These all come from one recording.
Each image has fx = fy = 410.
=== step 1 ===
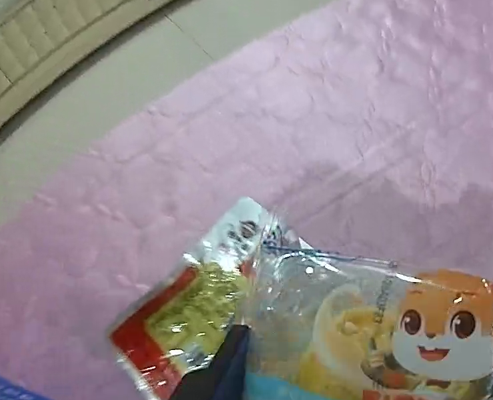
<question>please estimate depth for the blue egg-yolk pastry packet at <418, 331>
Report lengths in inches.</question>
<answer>Approx. 3.1 inches.</answer>
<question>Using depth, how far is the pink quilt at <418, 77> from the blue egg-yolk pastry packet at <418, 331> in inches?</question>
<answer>Approx. 10.1 inches.</answer>
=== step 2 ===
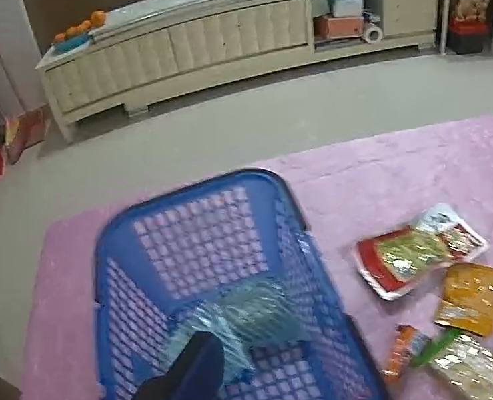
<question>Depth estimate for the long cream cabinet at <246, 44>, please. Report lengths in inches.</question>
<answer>Approx. 59.3 inches.</answer>
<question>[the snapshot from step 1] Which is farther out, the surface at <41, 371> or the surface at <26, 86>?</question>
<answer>The surface at <26, 86>.</answer>
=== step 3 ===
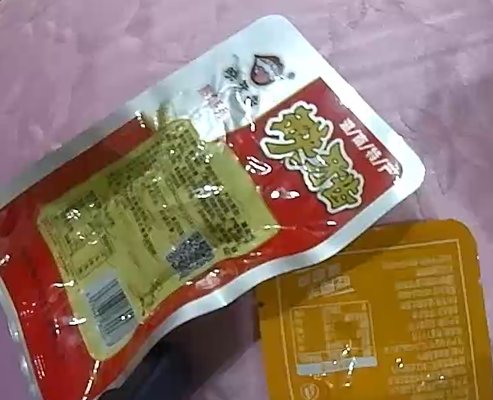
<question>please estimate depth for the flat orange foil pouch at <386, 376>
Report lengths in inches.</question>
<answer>Approx. 3.5 inches.</answer>
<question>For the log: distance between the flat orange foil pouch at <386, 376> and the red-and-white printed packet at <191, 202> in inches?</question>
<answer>Approx. 2.7 inches.</answer>
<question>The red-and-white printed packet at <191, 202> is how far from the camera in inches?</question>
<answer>Approx. 4.5 inches.</answer>
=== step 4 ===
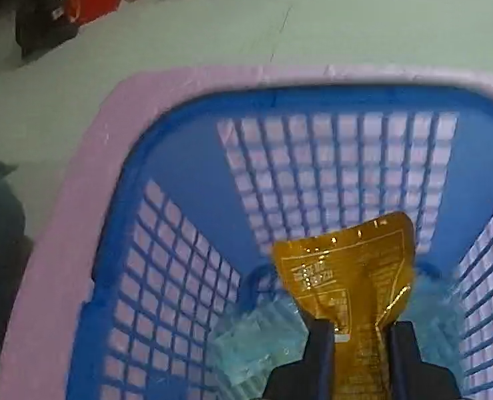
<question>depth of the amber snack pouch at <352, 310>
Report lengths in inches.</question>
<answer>Approx. 4.3 inches.</answer>
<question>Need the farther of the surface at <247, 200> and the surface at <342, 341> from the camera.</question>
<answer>The surface at <247, 200>.</answer>
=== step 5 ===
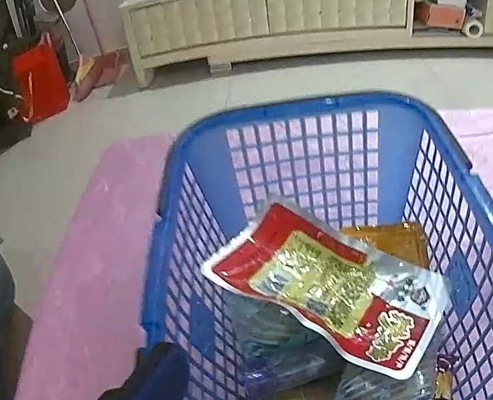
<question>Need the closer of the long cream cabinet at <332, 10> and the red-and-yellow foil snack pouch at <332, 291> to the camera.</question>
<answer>The red-and-yellow foil snack pouch.</answer>
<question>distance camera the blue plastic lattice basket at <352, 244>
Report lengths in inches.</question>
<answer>Approx. 9.9 inches.</answer>
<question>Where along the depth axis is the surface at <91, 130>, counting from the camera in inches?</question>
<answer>Approx. 57.4 inches.</answer>
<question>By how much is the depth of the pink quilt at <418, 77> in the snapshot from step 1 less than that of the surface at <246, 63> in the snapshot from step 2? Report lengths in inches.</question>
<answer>49.9 inches.</answer>
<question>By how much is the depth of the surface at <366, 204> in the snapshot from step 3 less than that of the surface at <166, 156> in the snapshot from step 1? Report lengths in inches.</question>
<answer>8.4 inches.</answer>
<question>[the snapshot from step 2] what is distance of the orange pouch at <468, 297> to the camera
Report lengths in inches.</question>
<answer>Approx. 13.3 inches.</answer>
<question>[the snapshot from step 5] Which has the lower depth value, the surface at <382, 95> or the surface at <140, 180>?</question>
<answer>The surface at <382, 95>.</answer>
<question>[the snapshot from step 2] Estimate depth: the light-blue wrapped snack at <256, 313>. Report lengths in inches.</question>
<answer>Approx. 13.7 inches.</answer>
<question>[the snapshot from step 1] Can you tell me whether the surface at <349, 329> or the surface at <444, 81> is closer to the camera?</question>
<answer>The surface at <349, 329>.</answer>
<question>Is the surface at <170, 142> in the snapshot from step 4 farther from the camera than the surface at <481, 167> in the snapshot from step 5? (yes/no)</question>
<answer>No.</answer>
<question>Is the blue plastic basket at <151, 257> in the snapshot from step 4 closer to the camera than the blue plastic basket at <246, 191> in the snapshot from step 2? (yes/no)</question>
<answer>Yes.</answer>
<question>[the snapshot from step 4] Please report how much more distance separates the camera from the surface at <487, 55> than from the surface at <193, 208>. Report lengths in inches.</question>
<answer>Approx. 27.9 inches.</answer>
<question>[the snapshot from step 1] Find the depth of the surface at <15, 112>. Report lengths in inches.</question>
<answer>Approx. 52.3 inches.</answer>
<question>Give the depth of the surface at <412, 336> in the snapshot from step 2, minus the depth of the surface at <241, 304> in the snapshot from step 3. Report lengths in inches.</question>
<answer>8.3 inches.</answer>
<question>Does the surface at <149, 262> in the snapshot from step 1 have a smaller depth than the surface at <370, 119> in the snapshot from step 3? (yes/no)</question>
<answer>No.</answer>
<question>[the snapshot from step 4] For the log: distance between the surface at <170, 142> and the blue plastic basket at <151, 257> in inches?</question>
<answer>Approx. 2.0 inches.</answer>
